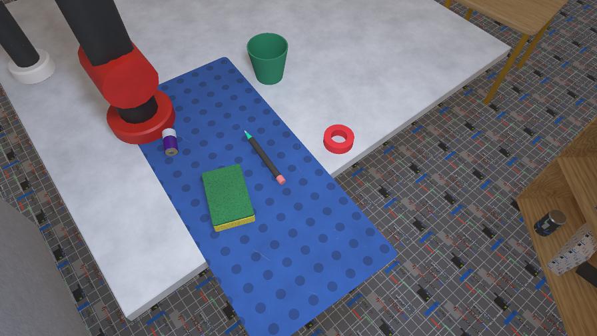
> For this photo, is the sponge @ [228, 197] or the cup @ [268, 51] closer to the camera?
the sponge
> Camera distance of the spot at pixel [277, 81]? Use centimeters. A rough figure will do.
86 centimeters
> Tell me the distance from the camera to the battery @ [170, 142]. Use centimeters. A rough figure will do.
74 centimeters
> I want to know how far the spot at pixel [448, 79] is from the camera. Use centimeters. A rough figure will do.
88 centimeters
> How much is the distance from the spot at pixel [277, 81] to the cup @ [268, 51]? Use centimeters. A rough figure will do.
7 centimeters
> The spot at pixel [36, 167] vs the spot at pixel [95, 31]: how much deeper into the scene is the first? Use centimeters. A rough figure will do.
119 centimeters
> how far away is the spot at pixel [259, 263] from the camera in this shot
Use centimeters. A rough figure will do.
63 centimeters
